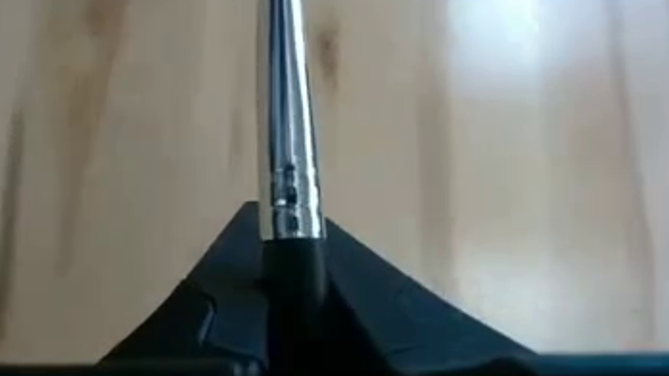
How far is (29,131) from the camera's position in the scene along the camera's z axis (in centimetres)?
12.7

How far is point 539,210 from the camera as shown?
0.727 feet

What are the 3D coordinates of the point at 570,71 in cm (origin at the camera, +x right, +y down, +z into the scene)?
(8.5, -4.3, 24.2)

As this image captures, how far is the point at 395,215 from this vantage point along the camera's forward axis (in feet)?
0.608

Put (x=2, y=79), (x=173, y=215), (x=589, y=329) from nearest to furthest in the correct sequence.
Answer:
1. (x=2, y=79)
2. (x=173, y=215)
3. (x=589, y=329)

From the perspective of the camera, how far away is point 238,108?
159mm

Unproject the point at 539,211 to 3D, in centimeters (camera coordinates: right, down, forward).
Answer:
(6.6, 0.7, 22.2)

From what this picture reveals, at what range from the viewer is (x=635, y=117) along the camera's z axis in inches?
10.28

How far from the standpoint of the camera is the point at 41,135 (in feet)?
0.422

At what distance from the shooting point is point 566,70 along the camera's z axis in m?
0.240

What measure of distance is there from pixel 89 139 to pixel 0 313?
0.041 meters

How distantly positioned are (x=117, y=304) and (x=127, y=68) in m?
0.055

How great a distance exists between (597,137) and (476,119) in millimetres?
61

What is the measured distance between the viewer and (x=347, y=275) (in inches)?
3.12

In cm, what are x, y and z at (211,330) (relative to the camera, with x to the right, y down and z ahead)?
(-1.3, 1.4, 6.4)

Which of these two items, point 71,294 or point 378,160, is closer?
point 71,294

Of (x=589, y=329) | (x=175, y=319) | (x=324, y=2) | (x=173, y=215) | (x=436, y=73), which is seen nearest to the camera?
(x=175, y=319)

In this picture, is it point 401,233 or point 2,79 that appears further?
point 401,233

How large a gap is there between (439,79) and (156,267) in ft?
0.358

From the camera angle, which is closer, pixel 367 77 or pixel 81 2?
pixel 81 2

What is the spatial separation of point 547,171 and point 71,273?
6.37 inches

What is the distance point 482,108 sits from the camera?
0.695 ft

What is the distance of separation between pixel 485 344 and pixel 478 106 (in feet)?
0.506
